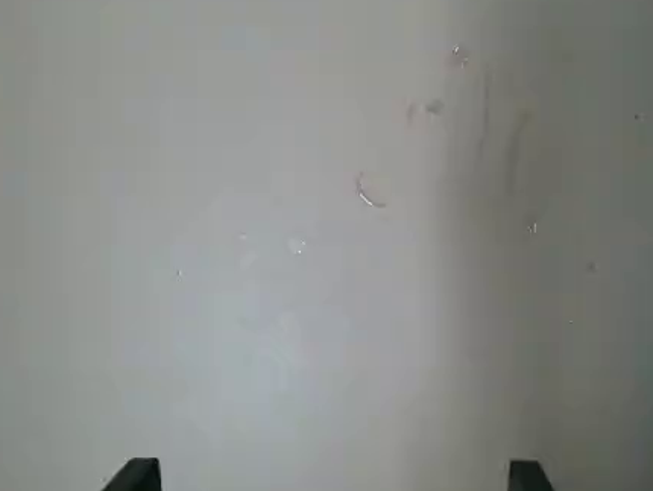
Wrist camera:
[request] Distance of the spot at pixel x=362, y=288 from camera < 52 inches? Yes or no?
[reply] Yes.
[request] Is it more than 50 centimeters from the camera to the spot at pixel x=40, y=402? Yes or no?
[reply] Yes.
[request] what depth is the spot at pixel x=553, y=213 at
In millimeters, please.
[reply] 558 millimeters.
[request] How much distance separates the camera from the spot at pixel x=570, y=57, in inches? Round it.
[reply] 21 inches.
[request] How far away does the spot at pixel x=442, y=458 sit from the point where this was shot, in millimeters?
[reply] 595 millimeters.
